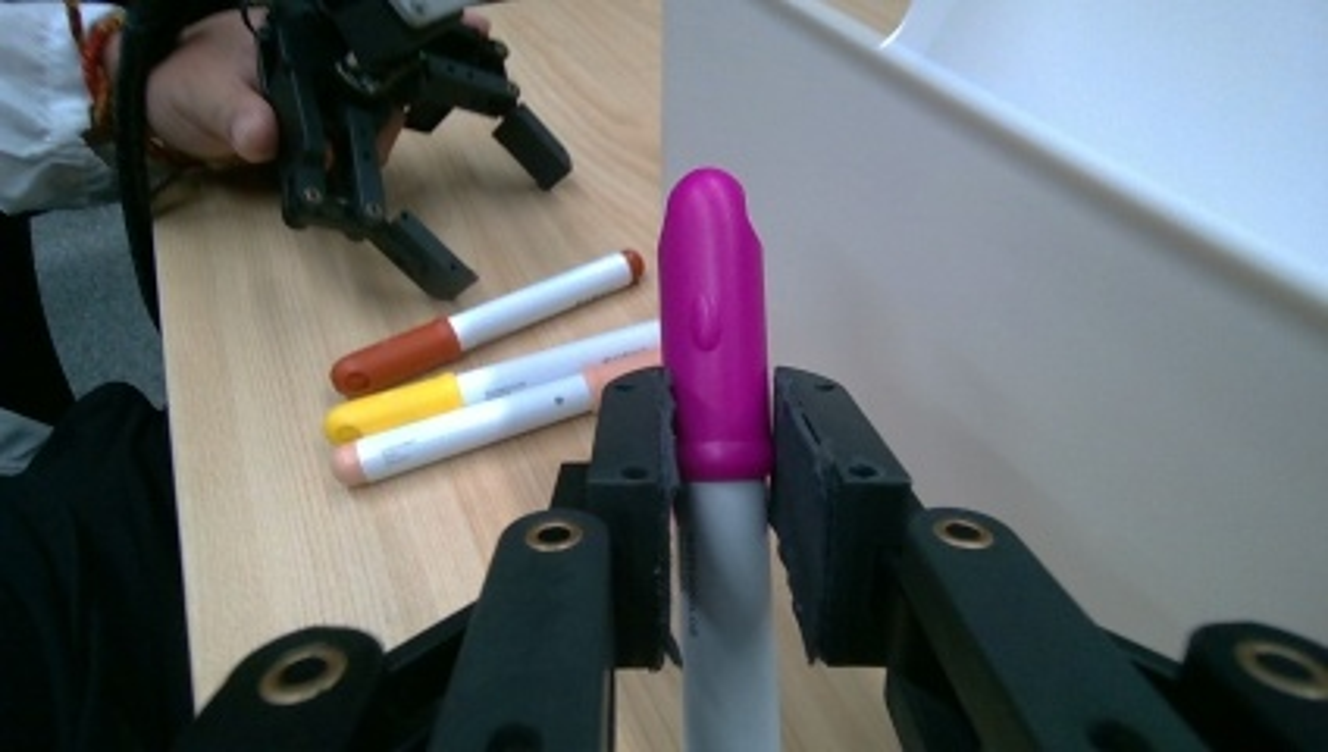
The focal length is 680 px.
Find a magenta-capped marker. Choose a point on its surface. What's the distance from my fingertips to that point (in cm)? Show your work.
Where the fingertips would meet: at (716, 428), depth ≈ 11.2 cm
Magenta-capped marker: at (712, 336), depth ≈ 10.9 cm
Forward = object depth - fingertip depth = 10.9 - 11.2 = -0.3 cm
Right of the fingertips ≈ -0.1 cm
Down from the fingertips ≈ -1.5 cm
Straight-line distance = sqrt(forward^2 + right^2 + down^2) = sqrt((-0.3)^2 + (-0.1)^2 + (-1.5)^2) = 1.5 cm
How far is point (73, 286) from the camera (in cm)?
127.7
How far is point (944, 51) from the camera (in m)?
0.29
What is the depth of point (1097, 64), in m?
0.26
